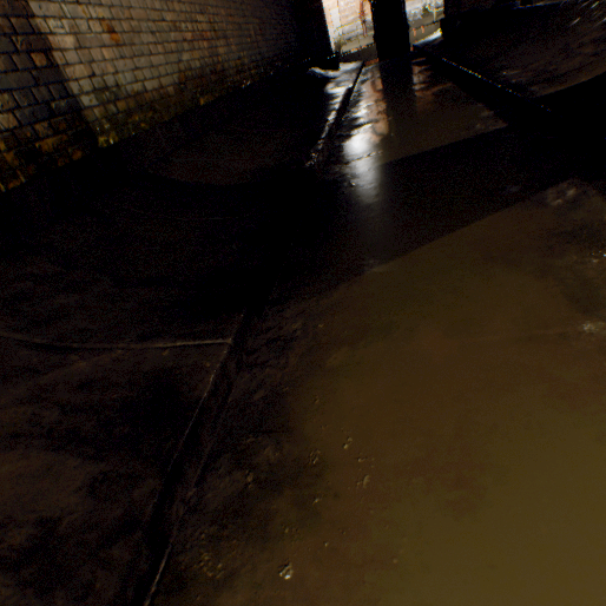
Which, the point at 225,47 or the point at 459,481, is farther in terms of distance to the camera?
the point at 225,47

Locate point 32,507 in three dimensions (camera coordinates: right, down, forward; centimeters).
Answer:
(-68, 52, 95)

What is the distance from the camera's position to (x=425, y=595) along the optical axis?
69 centimetres

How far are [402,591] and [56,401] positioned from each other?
1181 mm

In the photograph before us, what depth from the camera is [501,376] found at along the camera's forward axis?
1.04 meters

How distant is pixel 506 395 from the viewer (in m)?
0.98

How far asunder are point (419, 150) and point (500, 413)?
103 inches

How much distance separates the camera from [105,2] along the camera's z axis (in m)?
3.22

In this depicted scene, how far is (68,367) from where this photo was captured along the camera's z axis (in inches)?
55.4

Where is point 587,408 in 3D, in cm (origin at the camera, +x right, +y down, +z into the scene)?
(68, 25, 89)

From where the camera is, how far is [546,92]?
2.86 metres

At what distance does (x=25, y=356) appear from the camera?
1459 mm

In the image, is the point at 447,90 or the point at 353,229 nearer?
the point at 353,229

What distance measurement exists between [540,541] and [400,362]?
576 millimetres

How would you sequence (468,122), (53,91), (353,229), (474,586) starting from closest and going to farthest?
(474,586) → (353,229) → (53,91) → (468,122)

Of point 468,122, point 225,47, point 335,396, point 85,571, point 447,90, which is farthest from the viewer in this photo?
point 225,47

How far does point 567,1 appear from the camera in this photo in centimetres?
472

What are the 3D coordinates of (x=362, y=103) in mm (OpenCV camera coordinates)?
(947, -3152, 6047)

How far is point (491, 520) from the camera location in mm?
756

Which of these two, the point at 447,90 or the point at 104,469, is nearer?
the point at 104,469

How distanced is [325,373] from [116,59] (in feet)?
11.3

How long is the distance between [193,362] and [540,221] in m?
1.56

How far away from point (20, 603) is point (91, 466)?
1.01 feet
